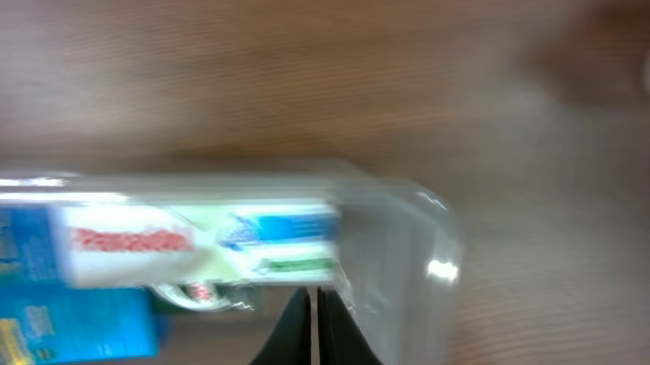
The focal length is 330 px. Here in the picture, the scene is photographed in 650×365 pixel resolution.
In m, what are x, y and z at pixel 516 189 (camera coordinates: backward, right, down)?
(-0.220, 0.131, 0.005)

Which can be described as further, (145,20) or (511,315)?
(511,315)

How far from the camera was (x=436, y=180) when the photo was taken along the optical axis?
0.214m

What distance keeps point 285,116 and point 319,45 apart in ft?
0.147

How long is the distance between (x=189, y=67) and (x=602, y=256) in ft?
1.019

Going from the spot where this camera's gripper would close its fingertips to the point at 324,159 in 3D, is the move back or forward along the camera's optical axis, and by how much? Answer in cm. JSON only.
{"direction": "forward", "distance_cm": 11.0}

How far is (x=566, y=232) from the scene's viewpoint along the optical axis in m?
0.232

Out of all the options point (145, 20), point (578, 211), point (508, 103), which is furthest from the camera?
point (578, 211)

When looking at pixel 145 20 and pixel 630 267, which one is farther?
pixel 630 267

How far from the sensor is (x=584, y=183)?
0.224 meters

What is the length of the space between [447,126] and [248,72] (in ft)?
0.411

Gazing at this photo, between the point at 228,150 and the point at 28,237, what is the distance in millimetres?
107

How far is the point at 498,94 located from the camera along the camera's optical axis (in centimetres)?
20.4

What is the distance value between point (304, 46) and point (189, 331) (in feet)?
0.664

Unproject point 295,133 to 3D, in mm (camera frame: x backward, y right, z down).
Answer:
(-199, -16, -29)

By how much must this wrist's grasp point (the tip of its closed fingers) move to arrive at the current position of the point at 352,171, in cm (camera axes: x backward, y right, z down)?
(-11.3, 2.0, -4.1)

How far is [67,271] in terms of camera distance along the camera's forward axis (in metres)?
0.169

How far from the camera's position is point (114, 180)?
0.610 ft

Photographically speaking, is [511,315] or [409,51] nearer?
[409,51]

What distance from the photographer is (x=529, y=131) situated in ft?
0.693

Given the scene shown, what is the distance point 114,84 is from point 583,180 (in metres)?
0.303

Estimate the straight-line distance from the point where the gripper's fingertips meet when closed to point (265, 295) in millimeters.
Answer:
142

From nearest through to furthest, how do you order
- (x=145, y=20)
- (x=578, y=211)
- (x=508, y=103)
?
(x=145, y=20) → (x=508, y=103) → (x=578, y=211)

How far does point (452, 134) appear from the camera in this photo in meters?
0.208

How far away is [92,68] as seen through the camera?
0.592 feet

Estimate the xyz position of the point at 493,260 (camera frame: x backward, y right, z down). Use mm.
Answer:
(-233, 122, 56)

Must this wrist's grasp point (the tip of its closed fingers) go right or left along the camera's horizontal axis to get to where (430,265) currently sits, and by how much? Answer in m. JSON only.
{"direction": "right", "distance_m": 0.074}
